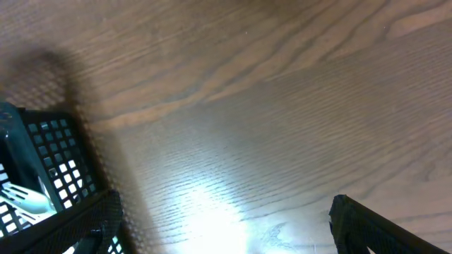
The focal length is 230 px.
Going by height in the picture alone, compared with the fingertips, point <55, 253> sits lower.
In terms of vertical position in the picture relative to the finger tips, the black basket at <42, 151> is further up.
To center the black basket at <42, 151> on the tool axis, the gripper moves 181 millimetres left and 46 millimetres down.
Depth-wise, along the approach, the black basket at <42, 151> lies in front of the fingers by 122 millimetres.
